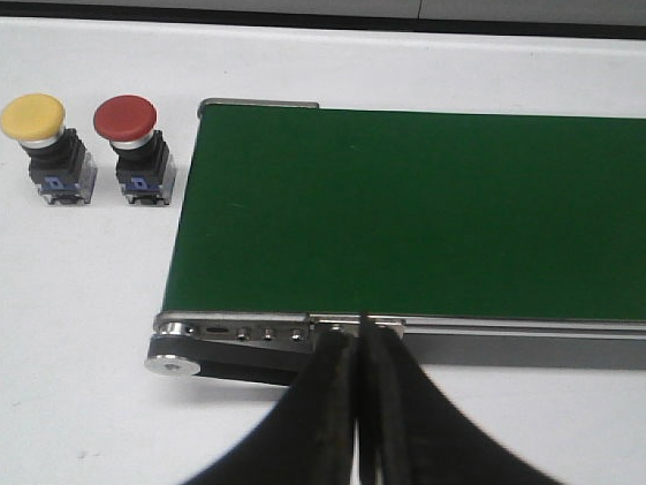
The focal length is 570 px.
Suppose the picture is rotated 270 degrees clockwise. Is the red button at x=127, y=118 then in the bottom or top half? Bottom
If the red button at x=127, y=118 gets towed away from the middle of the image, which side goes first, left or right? Left
